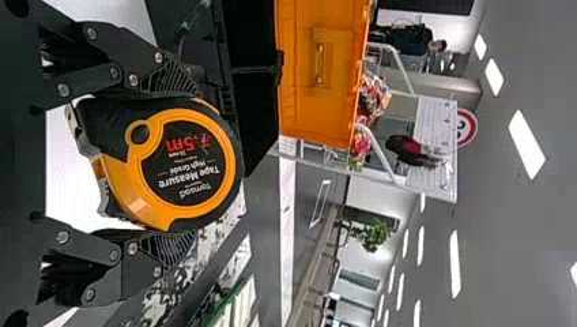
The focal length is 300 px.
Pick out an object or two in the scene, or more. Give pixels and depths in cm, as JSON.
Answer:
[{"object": "tape measure", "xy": [183, 164], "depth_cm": 14.8}]

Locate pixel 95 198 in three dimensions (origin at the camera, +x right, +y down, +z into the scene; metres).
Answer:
(-0.304, 0.056, 0.453)

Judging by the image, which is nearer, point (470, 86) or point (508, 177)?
point (508, 177)

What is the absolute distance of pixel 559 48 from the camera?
3201 mm

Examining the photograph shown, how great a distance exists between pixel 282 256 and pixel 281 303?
1271 mm

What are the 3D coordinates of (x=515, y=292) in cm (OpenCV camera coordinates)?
(233.7, 137.0, 308.5)

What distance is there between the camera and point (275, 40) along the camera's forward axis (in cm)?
57.9

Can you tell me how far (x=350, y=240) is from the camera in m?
9.97

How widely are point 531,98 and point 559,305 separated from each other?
2387 millimetres

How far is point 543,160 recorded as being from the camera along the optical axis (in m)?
3.05

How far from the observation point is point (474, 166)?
5035 mm

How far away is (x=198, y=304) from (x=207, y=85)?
2.40 m

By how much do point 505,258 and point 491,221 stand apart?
0.69 meters

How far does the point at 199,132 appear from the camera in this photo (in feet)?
0.51

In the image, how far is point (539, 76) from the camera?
3.48 m

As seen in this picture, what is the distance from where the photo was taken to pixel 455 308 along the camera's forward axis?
4.59 metres

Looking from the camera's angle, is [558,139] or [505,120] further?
[505,120]

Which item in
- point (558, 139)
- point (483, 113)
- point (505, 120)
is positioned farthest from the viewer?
point (483, 113)
